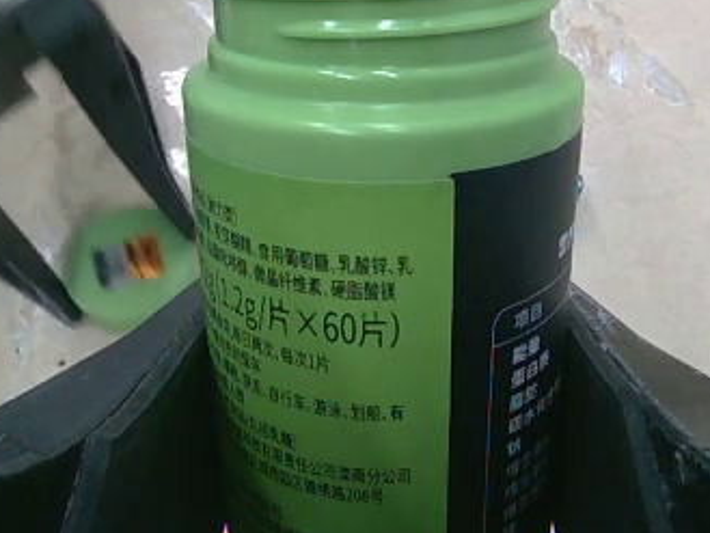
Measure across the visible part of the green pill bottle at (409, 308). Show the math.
True span ≈ 4.4 cm
Endpoints: (206, 308), (566, 308)
Apparent span = 566 − 206 = 360 px
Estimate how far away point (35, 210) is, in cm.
39.4
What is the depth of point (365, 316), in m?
0.09
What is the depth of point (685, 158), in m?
0.38
